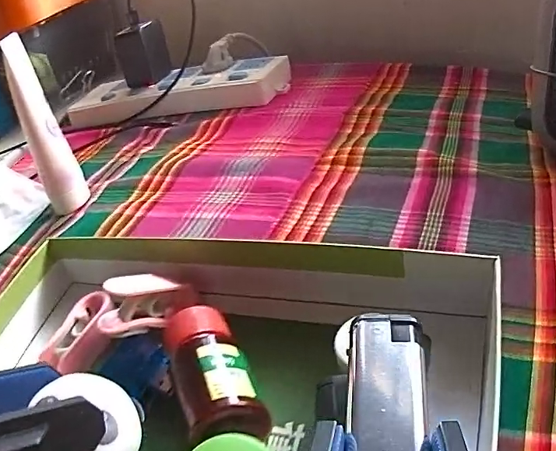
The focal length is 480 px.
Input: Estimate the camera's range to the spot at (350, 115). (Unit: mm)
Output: The camera is 379 millimetres from the spot at (350, 115).
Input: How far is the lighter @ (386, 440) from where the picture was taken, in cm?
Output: I'd say 10.7 centimetres.
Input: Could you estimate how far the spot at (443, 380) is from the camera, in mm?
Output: The camera is 167 millimetres from the spot at (443, 380).
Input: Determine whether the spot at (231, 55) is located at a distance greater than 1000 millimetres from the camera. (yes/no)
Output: No.
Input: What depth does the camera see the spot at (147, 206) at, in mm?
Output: Depth: 326 millimetres.
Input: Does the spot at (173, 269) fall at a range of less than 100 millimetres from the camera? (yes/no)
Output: No.
